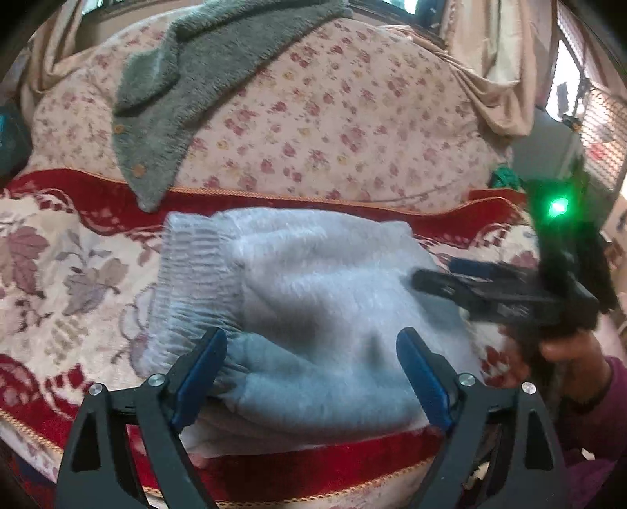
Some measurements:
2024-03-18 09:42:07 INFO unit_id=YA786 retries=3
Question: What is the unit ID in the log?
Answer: The unit ID is YA786.

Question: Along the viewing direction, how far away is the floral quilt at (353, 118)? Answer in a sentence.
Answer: The depth is 48.4 centimeters.

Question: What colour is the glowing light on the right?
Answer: Bright green

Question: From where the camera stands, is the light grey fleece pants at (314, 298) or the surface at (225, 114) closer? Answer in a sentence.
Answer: That would be the light grey fleece pants at (314, 298).

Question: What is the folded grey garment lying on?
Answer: It is lying on a cream and red patterned blanket.

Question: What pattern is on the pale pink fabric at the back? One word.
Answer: Floral

